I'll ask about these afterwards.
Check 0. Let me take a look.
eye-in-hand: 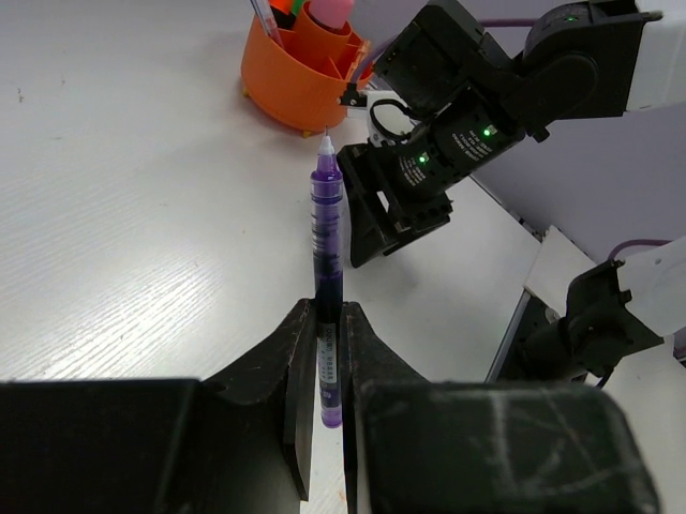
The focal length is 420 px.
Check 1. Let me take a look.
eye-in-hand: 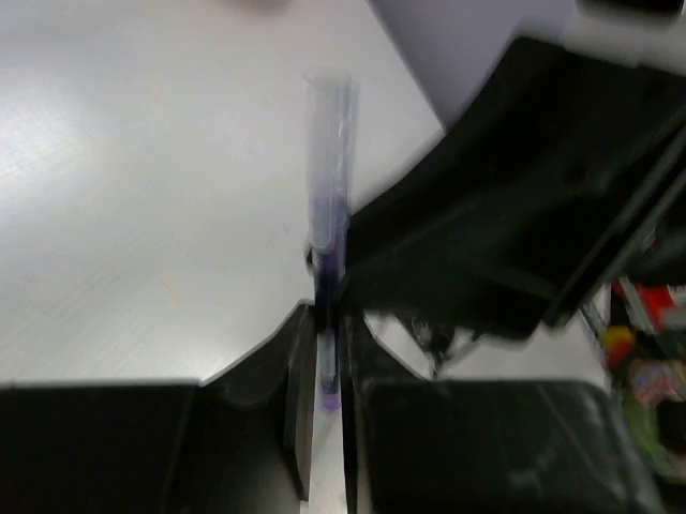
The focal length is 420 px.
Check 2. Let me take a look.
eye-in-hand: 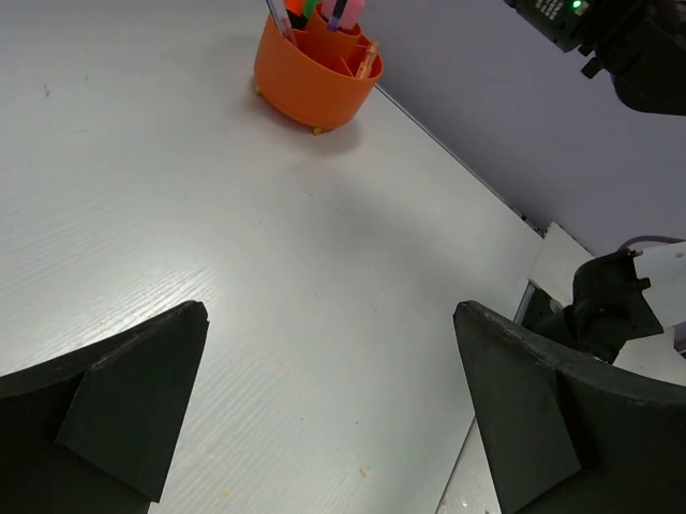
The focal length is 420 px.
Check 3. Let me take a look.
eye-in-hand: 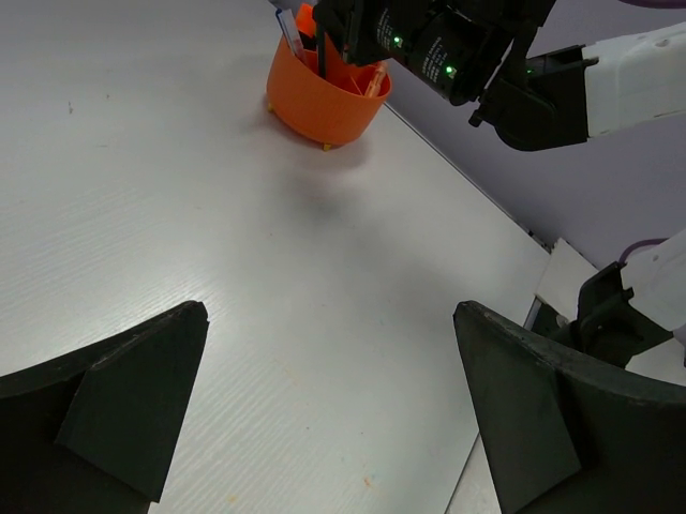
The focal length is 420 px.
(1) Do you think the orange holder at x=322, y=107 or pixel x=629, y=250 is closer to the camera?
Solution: The orange holder at x=322, y=107.
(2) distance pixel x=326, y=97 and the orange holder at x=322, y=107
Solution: About 0.014 meters.
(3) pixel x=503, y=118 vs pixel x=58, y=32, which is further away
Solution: Pixel x=58, y=32.
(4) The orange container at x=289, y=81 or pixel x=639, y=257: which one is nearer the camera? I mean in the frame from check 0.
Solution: Pixel x=639, y=257.
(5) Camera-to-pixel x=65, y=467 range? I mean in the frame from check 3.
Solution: About 0.074 meters.
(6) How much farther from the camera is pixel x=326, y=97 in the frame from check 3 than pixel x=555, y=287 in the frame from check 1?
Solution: 0.336 meters.
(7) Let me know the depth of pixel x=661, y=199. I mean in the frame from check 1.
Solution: About 0.138 meters.
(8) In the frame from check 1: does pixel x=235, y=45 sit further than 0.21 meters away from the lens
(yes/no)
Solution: Yes.
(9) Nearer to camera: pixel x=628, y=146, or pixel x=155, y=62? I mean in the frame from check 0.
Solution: Pixel x=155, y=62.
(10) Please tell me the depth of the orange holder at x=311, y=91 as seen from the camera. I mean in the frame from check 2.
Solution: About 0.482 meters.
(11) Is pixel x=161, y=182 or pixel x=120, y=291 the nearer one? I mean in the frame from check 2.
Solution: Pixel x=120, y=291.
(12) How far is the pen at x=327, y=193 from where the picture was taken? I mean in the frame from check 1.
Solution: About 0.118 meters.
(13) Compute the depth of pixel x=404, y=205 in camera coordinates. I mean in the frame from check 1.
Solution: About 0.135 meters.
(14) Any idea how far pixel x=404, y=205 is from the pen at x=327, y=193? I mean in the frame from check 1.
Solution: About 0.029 meters.
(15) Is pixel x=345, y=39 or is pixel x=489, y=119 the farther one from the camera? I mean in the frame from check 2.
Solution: Pixel x=489, y=119.
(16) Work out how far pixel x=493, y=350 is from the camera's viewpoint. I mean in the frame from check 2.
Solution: About 0.117 meters.
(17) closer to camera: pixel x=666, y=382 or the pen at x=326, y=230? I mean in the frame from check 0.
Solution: The pen at x=326, y=230.
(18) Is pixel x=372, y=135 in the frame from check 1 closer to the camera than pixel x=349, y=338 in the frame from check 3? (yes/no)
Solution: No.
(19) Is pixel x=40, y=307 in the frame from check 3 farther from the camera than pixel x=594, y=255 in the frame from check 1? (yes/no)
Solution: Yes.
